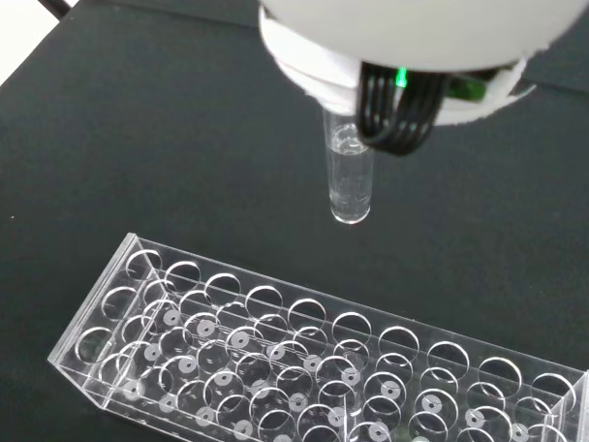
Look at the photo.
Where in the image can you see a rack?
column 315, row 365
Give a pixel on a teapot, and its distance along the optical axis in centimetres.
Not visible
Tell me the distance between the camera and the spot at pixel column 274, row 331.
~37.1 cm
